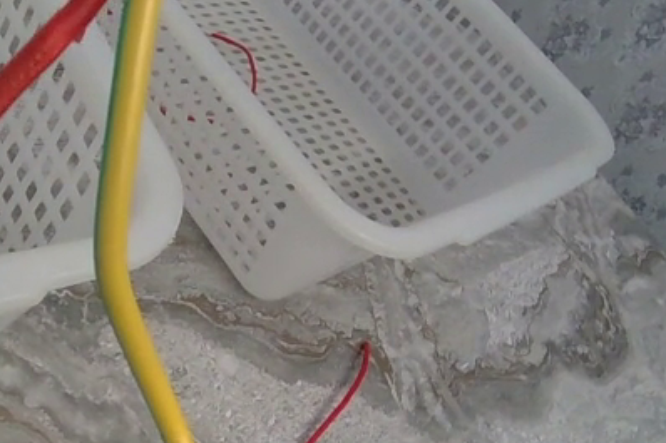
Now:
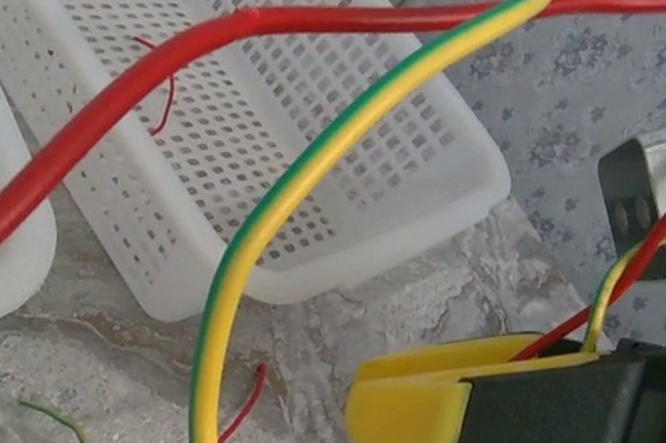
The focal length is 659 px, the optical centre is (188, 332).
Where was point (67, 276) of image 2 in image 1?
[168, 259]
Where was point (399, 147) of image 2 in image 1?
[488, 120]
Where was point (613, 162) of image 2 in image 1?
moved
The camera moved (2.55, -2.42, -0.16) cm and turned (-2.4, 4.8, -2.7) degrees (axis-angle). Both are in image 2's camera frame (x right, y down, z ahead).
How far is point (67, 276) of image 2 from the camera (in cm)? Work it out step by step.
Same point in image 1: (168, 259)
Lens distortion: small
Corrected for the turn = (168, 259) rotated by (2.4, -4.8, 2.7) degrees = (116, 228)
Shift in x = 116 - 67 = 49 px
Pixels from centre = 116 - 188 = -72 px
Depth = (focal length × move right - pixels from centre × move ahead) / shift = (659 × 2.55 - (-72) × (-0.16)) / 49 = (1680.45 - 11.52) / 49 = 1668.93 / 49 = 34.1 cm
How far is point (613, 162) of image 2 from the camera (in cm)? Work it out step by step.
Same point in image 1: it moved, so can't triangulate
Depth ≈ 19.2 cm
